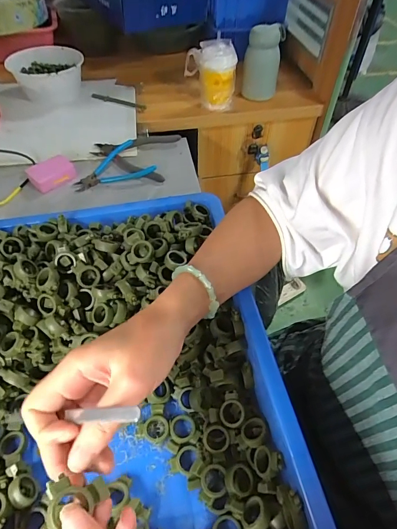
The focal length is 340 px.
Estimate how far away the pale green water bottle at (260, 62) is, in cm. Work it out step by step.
Edges: (268, 24), (254, 101)
Actual span: about 17.7 cm
Apparent span = sqrt((268 - 254)^2 + (101 - 24)^2) = 78 px
Distance = focal length * actual span / apparent span = 340 * 17.7 / 78 = 77.2 cm
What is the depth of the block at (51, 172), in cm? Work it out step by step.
Edges: (31, 183), (73, 163)
Actual span: about 8.8 cm
Apparent span = sqrt((73 - 31)^2 + (183 - 163)^2) = 47 px
Distance = focal length * actual span / apparent span = 340 * 8.8 / 47 = 63.7 cm
